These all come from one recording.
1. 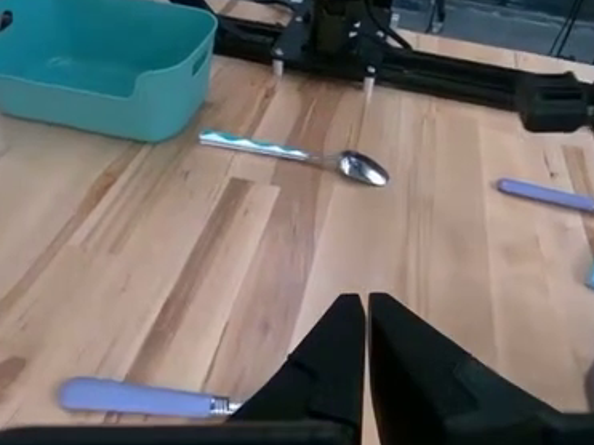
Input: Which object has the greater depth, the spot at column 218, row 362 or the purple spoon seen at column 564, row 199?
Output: purple spoon seen at column 564, row 199
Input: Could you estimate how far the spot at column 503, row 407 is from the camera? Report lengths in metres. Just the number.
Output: 0.059
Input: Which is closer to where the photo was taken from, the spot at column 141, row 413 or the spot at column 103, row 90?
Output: spot at column 141, row 413
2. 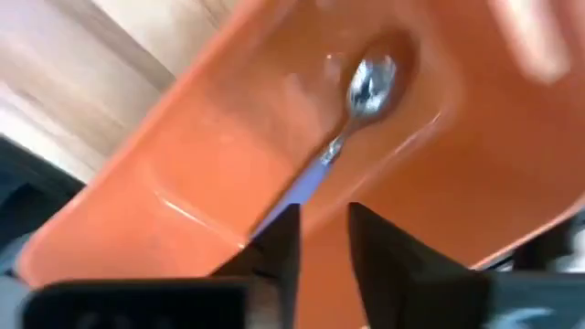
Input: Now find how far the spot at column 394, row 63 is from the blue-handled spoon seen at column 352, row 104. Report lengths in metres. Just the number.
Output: 0.032
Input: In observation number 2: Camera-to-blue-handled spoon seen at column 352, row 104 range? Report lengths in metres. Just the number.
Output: 0.178
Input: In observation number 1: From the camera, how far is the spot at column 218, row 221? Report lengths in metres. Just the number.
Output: 0.414
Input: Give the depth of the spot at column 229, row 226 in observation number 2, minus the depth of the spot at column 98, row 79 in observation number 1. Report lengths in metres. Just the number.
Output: -0.347
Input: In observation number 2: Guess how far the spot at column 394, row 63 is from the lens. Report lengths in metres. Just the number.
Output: 0.167
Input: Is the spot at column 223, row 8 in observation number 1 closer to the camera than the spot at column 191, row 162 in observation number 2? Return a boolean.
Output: false
